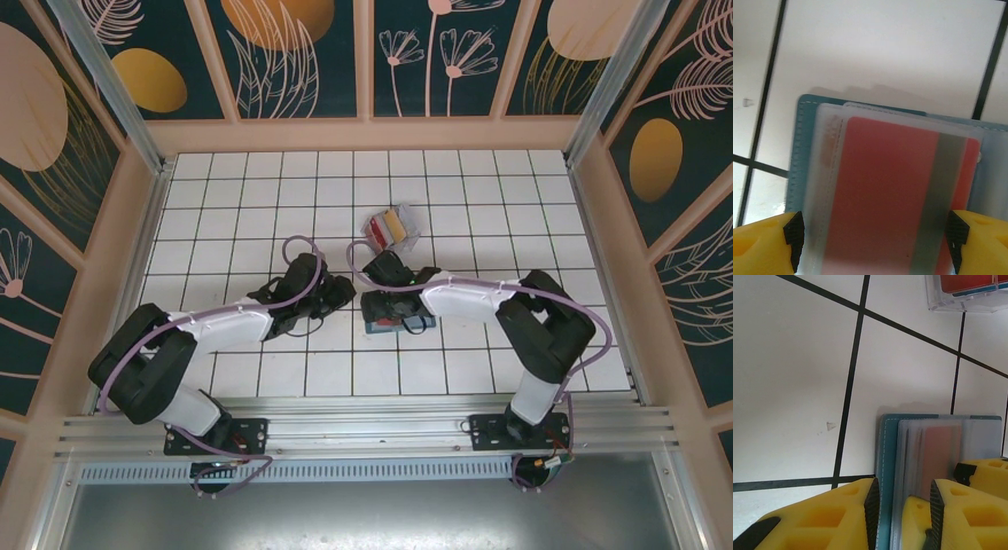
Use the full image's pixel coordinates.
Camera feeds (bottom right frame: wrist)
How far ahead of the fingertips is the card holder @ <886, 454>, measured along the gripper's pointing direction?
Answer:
about 5.8 cm
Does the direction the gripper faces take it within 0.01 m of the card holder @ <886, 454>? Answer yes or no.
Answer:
no
